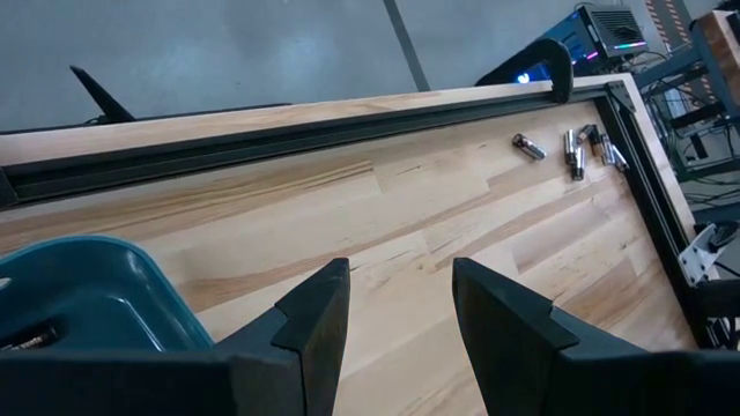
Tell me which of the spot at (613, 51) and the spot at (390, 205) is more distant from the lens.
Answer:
The spot at (613, 51)
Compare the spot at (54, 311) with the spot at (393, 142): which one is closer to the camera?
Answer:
The spot at (54, 311)
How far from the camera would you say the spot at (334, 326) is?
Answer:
8.1 centimeters
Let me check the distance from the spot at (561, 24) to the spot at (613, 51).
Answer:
23.6 centimeters
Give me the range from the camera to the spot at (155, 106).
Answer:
109.1 centimeters
